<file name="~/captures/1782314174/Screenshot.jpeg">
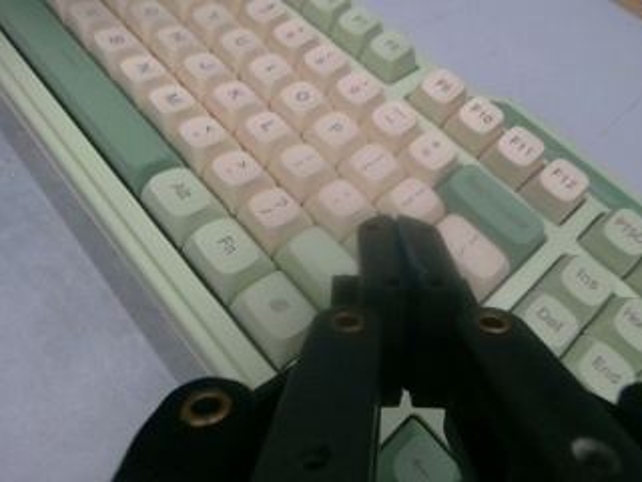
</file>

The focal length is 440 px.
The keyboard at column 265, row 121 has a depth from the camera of 152 mm.
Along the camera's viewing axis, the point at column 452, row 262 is 87 mm out.
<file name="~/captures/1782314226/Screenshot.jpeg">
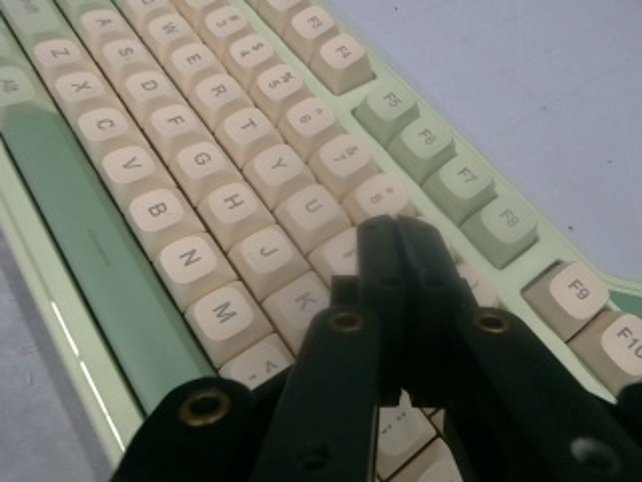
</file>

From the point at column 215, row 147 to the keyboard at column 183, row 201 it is 21 mm.
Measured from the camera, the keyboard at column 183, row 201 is 135 mm away.
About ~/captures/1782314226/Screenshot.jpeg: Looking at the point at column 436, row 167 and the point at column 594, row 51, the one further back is the point at column 594, row 51.
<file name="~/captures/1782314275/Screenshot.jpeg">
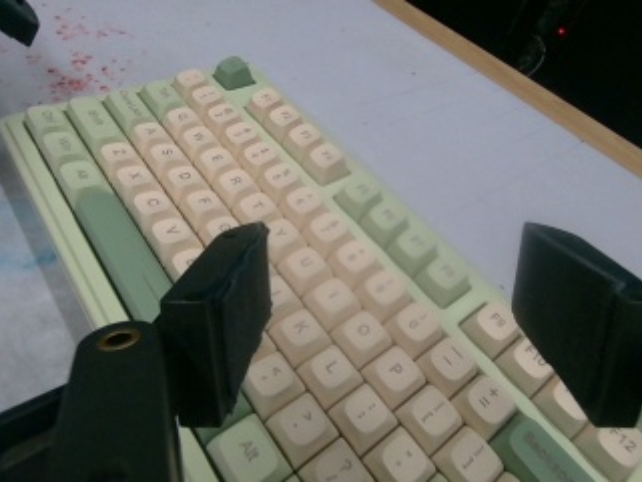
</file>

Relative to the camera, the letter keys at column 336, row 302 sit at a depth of 171 mm.
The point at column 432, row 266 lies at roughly 183 mm from the camera.
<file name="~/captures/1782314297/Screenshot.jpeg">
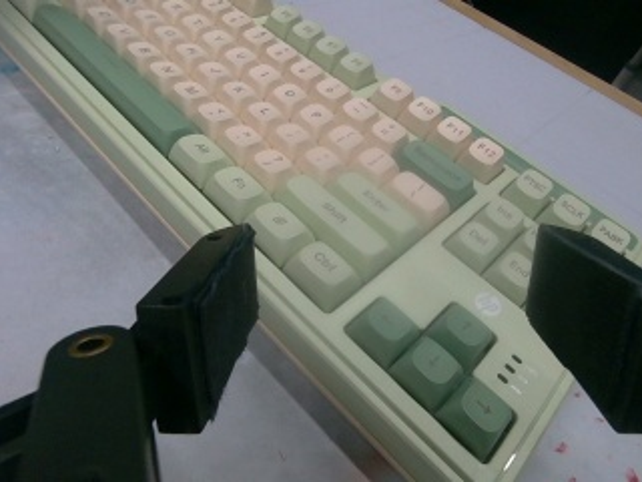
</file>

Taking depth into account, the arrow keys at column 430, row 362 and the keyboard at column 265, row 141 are 117 mm apart.
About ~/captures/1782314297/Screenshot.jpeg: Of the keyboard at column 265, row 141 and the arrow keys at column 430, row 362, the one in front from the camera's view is the arrow keys.
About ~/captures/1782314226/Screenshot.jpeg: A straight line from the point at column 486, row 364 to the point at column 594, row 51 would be 262 mm long.
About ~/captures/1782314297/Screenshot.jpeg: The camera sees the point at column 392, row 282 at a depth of 156 mm.
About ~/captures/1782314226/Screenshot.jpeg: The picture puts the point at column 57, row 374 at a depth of 134 mm.
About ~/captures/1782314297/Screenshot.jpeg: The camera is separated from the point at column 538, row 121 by 311 mm.
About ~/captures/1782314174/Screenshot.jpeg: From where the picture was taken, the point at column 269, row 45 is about 177 mm away.
